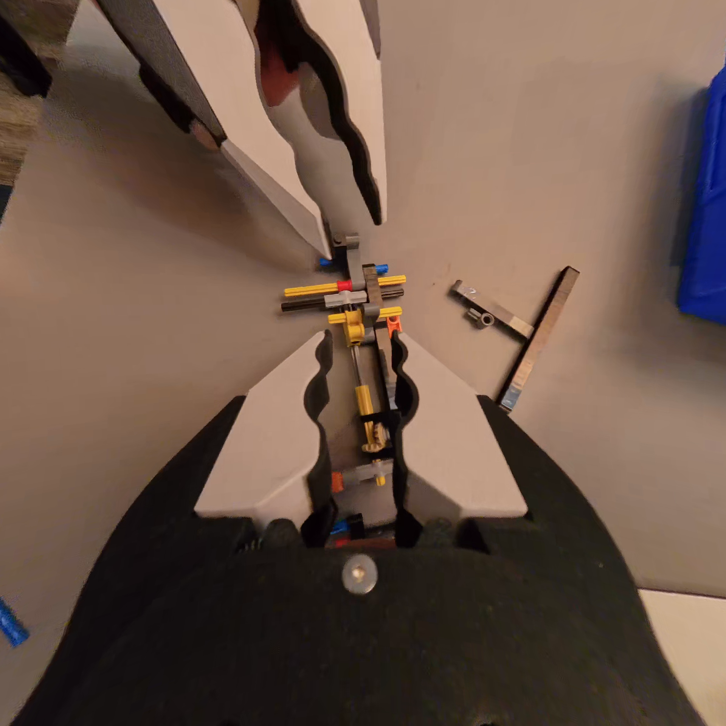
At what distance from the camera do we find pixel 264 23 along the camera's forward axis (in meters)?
0.133

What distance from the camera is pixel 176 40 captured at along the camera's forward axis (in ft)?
0.328

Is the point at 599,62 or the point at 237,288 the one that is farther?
the point at 599,62

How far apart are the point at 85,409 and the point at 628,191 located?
1.194 ft

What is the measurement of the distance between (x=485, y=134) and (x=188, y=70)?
187 mm

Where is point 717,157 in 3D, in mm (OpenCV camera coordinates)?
(212, -123, 182)

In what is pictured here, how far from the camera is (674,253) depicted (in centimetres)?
20.3

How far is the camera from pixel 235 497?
64 millimetres

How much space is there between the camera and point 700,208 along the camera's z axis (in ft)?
0.617

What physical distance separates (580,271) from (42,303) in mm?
324

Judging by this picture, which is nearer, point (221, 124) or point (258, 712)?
point (258, 712)

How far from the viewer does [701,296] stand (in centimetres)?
16.5

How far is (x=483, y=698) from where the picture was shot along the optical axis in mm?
38

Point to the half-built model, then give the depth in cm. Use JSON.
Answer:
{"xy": [359, 314], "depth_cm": 15.9}

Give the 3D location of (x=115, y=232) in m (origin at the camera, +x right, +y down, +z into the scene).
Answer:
(-0.147, -0.078, 0.182)

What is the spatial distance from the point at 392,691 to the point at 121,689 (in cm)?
3.4

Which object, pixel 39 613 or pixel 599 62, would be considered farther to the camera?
pixel 599 62

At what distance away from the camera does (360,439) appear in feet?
0.566
